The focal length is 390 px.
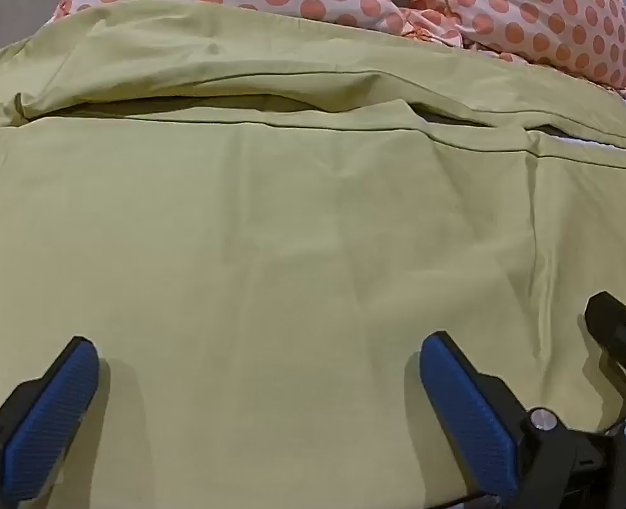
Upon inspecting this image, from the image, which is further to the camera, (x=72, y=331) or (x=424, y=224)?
(x=424, y=224)

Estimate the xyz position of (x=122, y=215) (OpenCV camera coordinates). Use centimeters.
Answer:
(-7.6, -1.5, 14.1)

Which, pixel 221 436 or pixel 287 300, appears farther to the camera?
pixel 287 300

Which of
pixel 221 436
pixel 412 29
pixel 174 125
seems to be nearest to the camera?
pixel 221 436

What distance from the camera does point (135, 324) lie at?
0.11m

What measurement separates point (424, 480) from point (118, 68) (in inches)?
11.20

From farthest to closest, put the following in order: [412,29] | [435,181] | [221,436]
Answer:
1. [412,29]
2. [435,181]
3. [221,436]

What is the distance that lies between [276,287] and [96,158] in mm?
121

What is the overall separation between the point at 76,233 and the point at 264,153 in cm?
9.5

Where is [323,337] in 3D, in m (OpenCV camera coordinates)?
(0.003, 0.024, 0.112)

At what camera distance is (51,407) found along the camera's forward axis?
6.7 centimetres

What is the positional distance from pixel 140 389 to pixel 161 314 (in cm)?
2.6

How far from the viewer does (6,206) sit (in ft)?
0.45

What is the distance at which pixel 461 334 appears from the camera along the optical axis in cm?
11.7

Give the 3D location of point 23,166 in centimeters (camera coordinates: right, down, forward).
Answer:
(-15.1, -4.6, 15.8)

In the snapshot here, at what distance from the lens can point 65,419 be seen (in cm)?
7.2

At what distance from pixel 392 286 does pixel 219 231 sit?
65 mm

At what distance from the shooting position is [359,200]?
15.9 centimetres

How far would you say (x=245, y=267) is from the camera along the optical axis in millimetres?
129

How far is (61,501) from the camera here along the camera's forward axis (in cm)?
6.7

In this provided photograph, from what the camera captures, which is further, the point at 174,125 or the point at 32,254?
the point at 174,125

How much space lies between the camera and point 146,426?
8.7 cm
